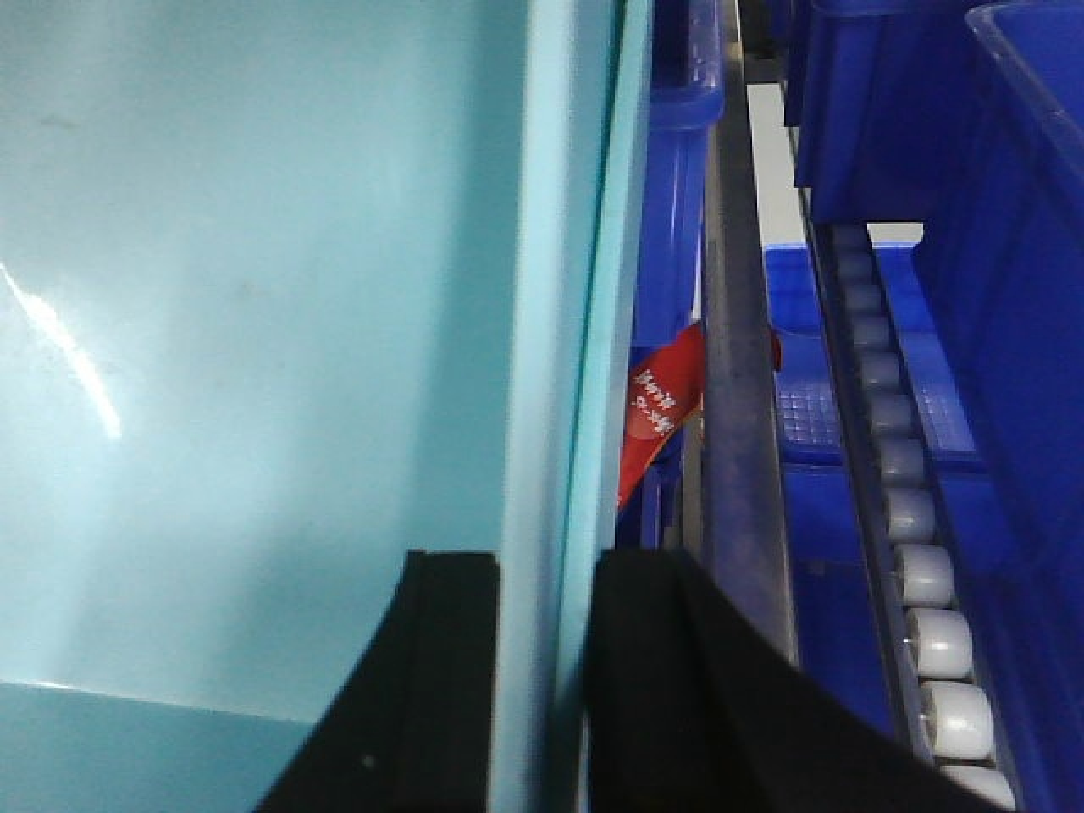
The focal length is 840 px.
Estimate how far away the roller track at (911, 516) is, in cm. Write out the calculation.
Real size ≈ 4.5 cm
Edges: (861, 528), (945, 508)
Size in pixels = sqrt((945 - 861)^2 + (528 - 508)^2) = 86 px
Depth = focal length * real size / size in pixels = 840 * 4.5 / 86 = 44.0 cm
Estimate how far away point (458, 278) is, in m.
0.23
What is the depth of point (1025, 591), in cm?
40.7
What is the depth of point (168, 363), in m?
0.22
